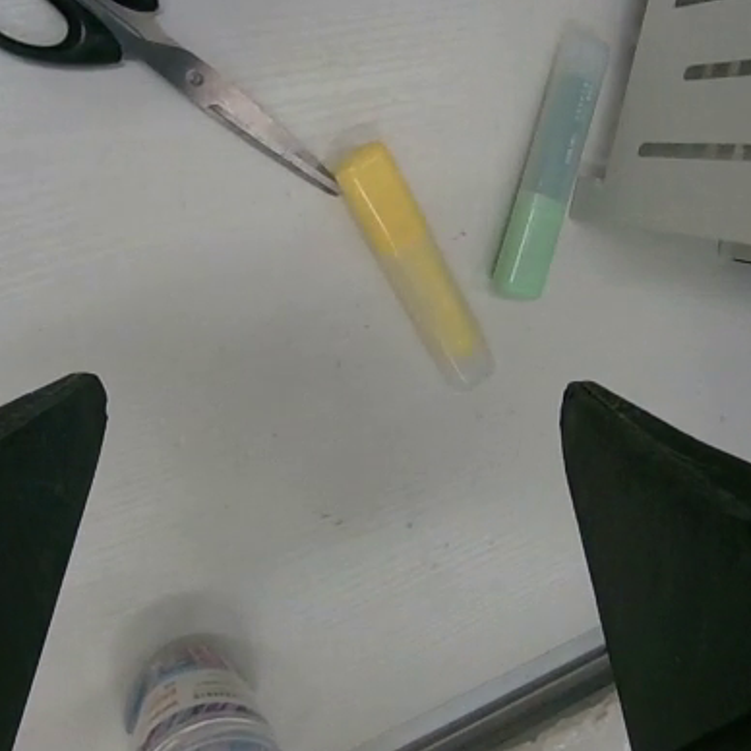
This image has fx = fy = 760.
Q: Should the camera swing right or left to carry the metal rail at pixel (519,691) away from the centre of the view? Format: JSON
A: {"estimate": "left"}
Q: Drawing a vertical line through the yellow marker at pixel (413,262), how many of the purple jar at pixel (194,711) and the yellow marker at pixel (413,262) lie strictly to its left in the picture: none or one? Format: JSON
A: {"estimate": "one"}
Q: Does moving the purple jar at pixel (194,711) leftward, as the camera sees it, eat into the gap between it and the green marker at pixel (548,169)? Format: JSON
A: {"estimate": "no"}
Q: Turn the picture a full 360 degrees. Is the yellow marker at pixel (413,262) now to the right or left of the green marker at pixel (548,169)? Format: JSON
A: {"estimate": "left"}
